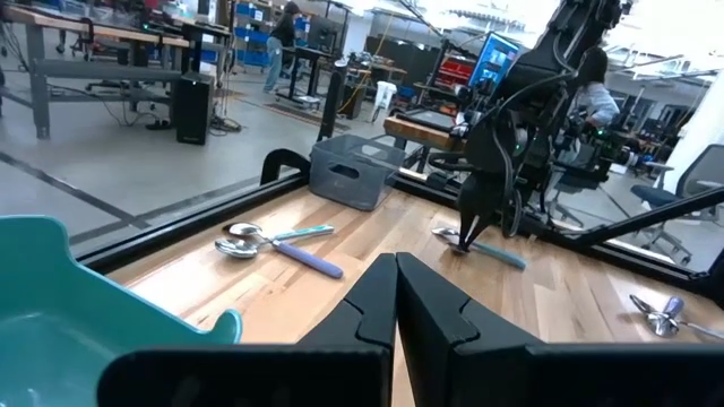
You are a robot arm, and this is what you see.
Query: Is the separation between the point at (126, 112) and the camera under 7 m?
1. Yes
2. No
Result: 1
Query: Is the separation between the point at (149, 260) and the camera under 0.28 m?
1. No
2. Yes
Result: 1
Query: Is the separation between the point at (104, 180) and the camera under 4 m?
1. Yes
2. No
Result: 1
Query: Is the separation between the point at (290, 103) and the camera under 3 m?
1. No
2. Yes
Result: 1
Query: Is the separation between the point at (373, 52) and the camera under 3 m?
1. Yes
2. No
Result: 2
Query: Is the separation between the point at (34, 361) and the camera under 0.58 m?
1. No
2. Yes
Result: 2
